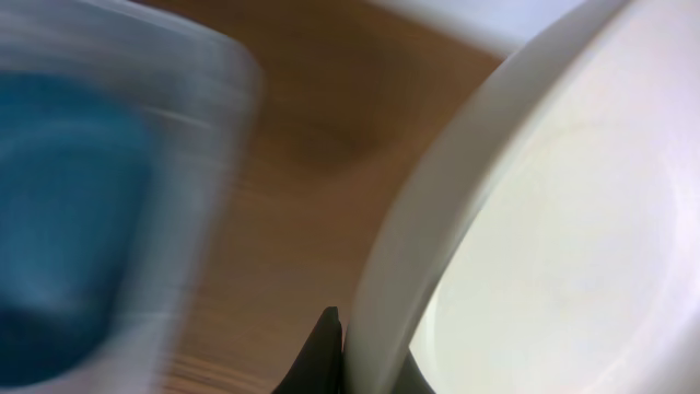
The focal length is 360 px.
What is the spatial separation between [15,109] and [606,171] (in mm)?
404

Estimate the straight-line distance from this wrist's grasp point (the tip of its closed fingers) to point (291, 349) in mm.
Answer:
236

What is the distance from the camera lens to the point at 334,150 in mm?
339

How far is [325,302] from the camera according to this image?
316 millimetres

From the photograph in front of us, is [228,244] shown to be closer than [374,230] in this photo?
Yes

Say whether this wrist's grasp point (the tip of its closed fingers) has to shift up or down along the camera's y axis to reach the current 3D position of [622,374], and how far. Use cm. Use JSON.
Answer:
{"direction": "down", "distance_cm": 4.6}

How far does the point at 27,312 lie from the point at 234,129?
0.702 feet

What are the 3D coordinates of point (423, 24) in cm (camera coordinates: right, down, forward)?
(8.3, -18.4, 37.9)

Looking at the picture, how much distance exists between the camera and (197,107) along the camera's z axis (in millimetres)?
321

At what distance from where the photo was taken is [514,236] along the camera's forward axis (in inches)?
4.40

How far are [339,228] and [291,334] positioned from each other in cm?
10.1

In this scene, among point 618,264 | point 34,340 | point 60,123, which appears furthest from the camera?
point 60,123

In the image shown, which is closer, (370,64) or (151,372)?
(151,372)

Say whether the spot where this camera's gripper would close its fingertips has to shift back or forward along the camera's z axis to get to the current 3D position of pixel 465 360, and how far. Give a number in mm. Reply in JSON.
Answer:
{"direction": "forward", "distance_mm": 25}

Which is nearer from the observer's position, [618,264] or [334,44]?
[618,264]

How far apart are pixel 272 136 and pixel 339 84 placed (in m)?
0.084

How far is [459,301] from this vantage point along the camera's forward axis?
0.366 ft

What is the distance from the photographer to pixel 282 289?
0.311m

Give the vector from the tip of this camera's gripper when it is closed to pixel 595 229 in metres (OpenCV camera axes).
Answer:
(0.088, -0.023, 0.030)

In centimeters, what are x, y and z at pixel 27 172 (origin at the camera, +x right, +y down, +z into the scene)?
(-25.8, -1.9, 28.5)

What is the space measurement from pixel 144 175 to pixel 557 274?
30.7 cm

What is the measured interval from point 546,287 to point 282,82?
0.947 ft

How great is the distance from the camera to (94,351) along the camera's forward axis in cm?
27.6

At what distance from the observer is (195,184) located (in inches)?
12.21

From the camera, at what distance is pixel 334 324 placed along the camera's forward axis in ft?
0.266

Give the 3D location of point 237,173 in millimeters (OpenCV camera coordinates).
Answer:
(-98, -20, 319)

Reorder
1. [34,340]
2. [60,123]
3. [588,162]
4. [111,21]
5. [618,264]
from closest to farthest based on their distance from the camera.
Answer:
[588,162], [618,264], [34,340], [60,123], [111,21]
